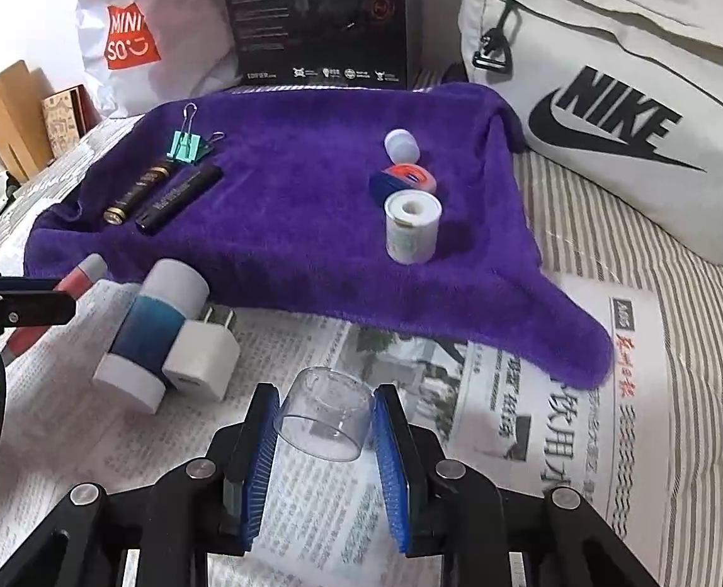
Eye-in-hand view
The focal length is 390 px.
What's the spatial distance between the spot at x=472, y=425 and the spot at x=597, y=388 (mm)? 68
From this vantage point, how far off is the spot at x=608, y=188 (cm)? 25.9
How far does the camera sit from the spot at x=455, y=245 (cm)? 22.3
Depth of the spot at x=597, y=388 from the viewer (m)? 0.161
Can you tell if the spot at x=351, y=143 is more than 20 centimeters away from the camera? Yes
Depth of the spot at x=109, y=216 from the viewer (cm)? 25.9
